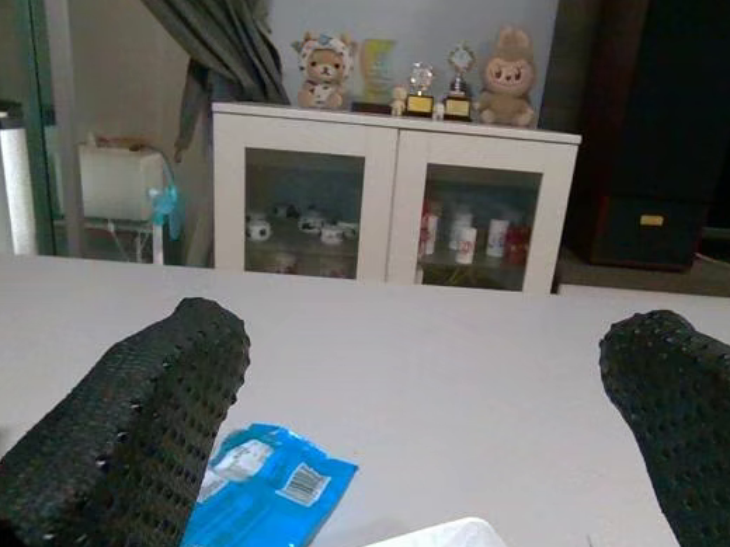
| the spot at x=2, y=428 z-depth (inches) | 14.1 |
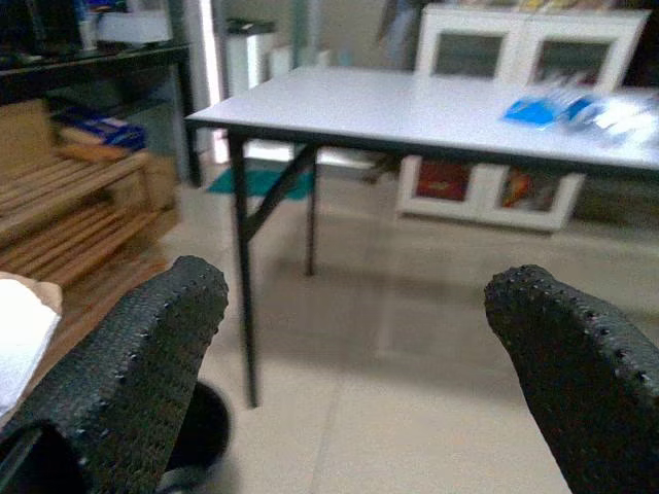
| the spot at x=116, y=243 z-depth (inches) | 45.4 |
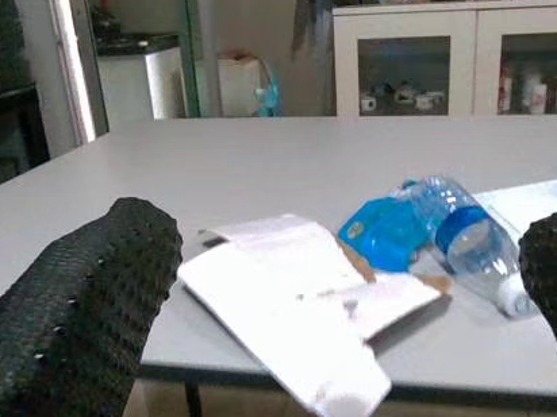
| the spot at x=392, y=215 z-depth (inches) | 19.3 |
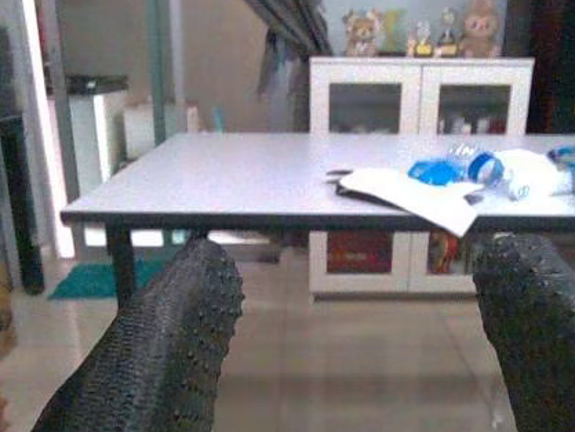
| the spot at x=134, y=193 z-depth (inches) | 33.2 |
